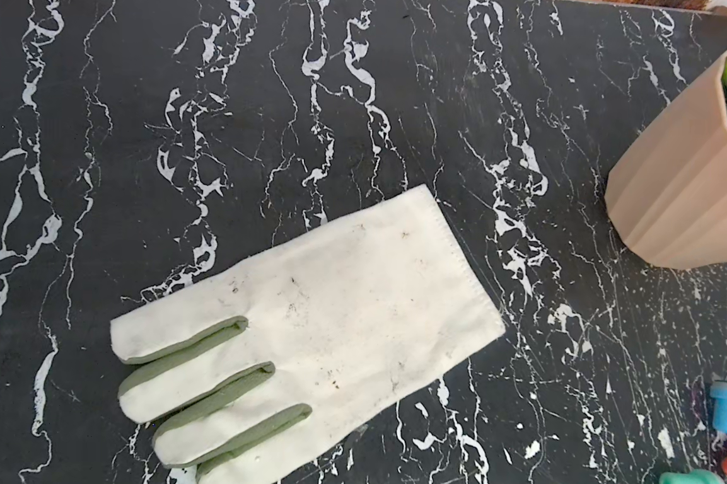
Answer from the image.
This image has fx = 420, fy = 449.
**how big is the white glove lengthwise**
238 mm

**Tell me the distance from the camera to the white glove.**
288 mm

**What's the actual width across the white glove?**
133 mm

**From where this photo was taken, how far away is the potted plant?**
287 mm

